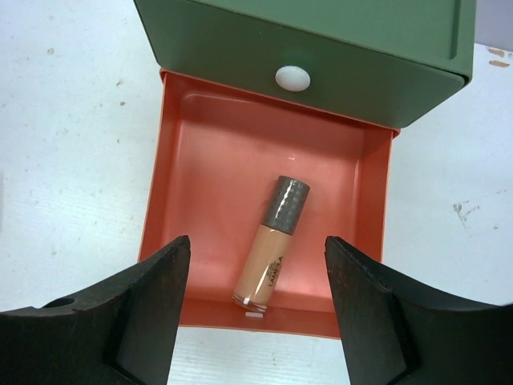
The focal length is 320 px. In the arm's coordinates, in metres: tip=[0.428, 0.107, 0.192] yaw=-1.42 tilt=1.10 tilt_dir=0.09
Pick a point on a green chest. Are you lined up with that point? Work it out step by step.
Green chest: at (320, 41)
Spot straight below the gripper: (241, 259)
Offset right in the image ≈ 0.033 m
Offset up in the image ≈ 0.105 m
Image right, in the arm's axes = (cos(yaw), sin(yaw)) = (cos(-1.42), sin(-1.42)) = (0.150, -0.989)
Image up, in the arm's axes = (-sin(yaw), cos(yaw)) = (0.989, 0.150)
Move = offset right × image right + offset up × image up = 0.033 × (0.150, -0.989) + 0.105 × (0.989, 0.150) = (0.109, -0.017) m
Goal = tip + move = (0.428, 0.107) + (0.109, -0.017) = (0.537, 0.090) m
Length of the move = √(0.109² + (-0.017)²) = 0.110 m
Lined up (within 0.02 m)? 0.110 ≥ 0.02, so no
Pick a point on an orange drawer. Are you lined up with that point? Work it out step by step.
Orange drawer: at (201, 160)
Spot straight below the gripper: (241, 259)
Offset right in the image ≈ -0.039 m
Offset up in the image ≈ 0.090 m
Image right, in the arm's axes = (cos(yaw), sin(yaw)) = (cos(-1.42), sin(-1.42)) = (0.150, -0.989)
Image up, in the arm's axes = (-sin(yaw), cos(yaw)) = (0.989, 0.150)
Move = offset right × image right + offset up × image up = -0.039 × (0.150, -0.989) + 0.090 × (0.989, 0.150) = (0.083, 0.052) m
Goal = tip + move = (0.428, 0.107) + (0.083, 0.052) = (0.511, 0.159) m
Length of the move = √(0.083² + 0.052²) = 0.098 m
Lined up (within 0.02 m)? 0.098 ≥ 0.02, so no
